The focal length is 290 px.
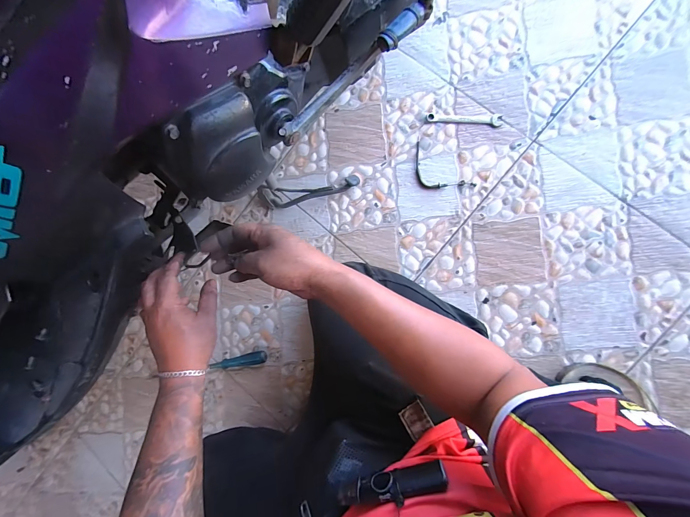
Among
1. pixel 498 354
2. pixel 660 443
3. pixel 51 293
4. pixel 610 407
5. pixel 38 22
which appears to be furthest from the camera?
pixel 51 293

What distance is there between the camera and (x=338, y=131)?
656 mm

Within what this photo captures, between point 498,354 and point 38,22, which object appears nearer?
point 38,22

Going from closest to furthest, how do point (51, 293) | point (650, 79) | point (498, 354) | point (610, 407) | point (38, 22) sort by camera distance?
point (38, 22), point (610, 407), point (498, 354), point (51, 293), point (650, 79)

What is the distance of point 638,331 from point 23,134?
870 mm

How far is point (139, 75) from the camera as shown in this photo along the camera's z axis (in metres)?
0.192

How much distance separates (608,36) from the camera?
0.574 meters

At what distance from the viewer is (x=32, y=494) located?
75.2cm

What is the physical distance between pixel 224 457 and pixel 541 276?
68.9cm

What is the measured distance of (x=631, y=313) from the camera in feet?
1.824

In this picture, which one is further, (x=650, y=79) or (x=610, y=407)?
(x=650, y=79)

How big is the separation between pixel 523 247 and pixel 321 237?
16.37 inches

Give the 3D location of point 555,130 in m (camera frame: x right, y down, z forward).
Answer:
(0.419, -0.255, 0.586)

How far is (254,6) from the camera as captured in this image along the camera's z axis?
0.770 feet

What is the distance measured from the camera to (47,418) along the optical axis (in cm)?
46.6

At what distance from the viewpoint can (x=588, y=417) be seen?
0.723 feet

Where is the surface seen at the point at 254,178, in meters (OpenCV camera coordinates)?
(-0.114, -0.100, 0.370)

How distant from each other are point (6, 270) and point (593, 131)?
35.72 inches

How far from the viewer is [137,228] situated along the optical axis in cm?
34.5

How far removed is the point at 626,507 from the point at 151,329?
42.7 cm

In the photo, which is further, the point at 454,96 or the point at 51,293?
the point at 454,96

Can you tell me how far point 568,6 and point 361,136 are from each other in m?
0.474

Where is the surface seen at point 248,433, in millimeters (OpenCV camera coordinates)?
(-180, 325, 546)
